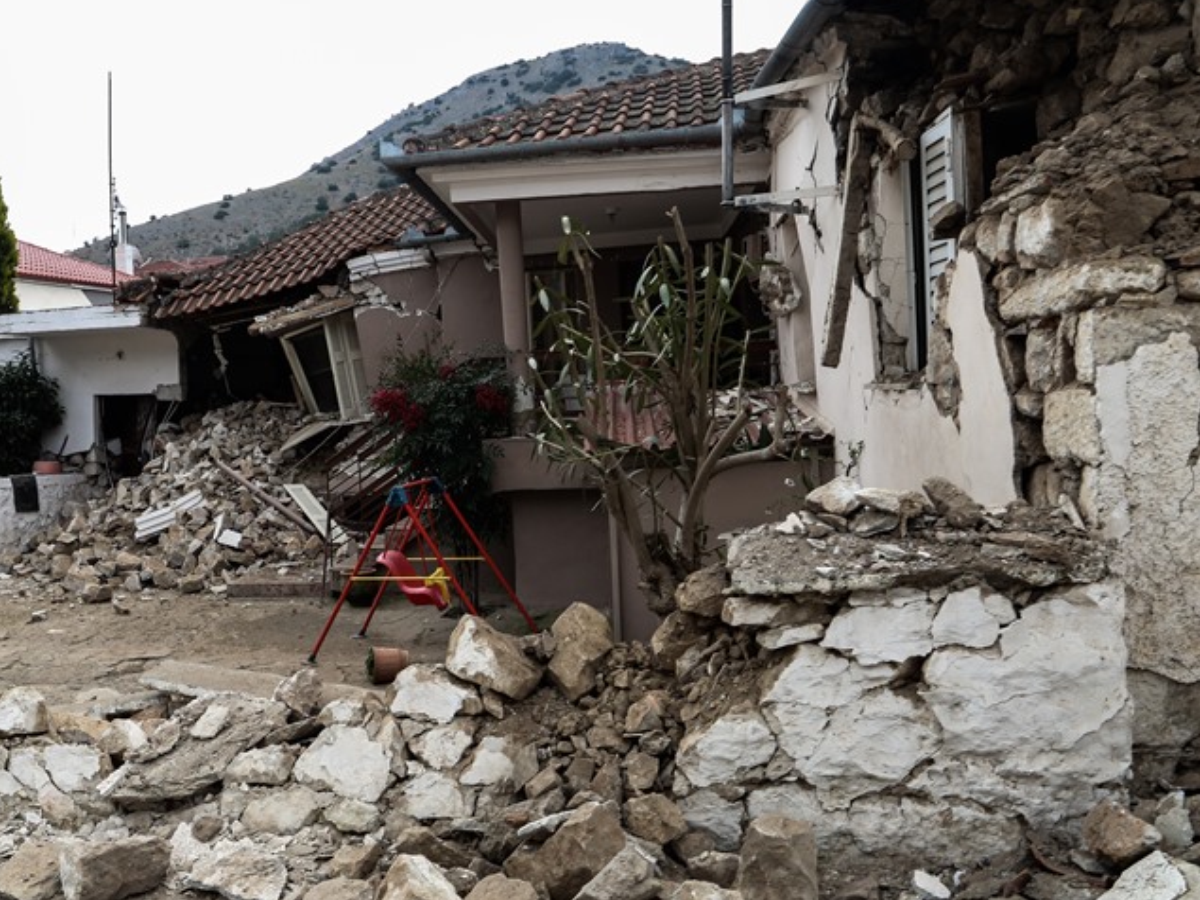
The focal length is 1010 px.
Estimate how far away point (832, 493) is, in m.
4.234
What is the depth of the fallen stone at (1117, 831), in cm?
344.3
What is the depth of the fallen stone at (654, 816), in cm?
395.1
